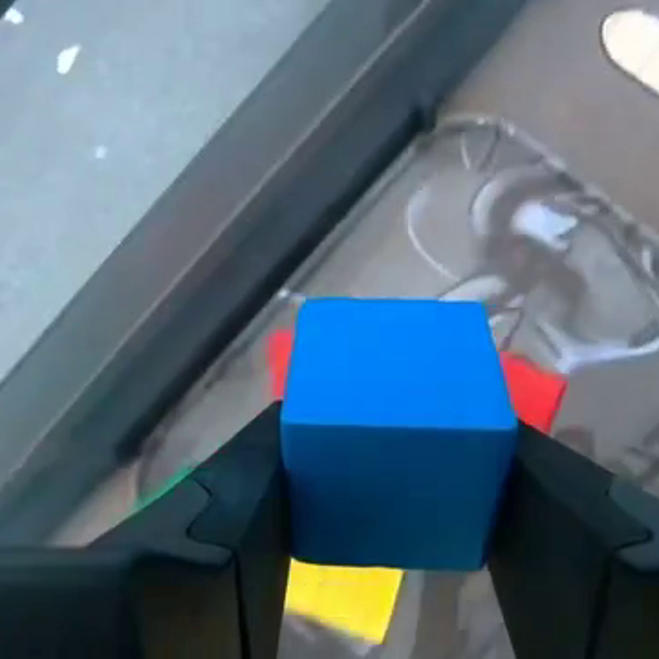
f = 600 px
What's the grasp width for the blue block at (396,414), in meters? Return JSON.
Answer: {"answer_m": 0.030}
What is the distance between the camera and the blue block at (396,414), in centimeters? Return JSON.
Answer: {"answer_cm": 7.7}
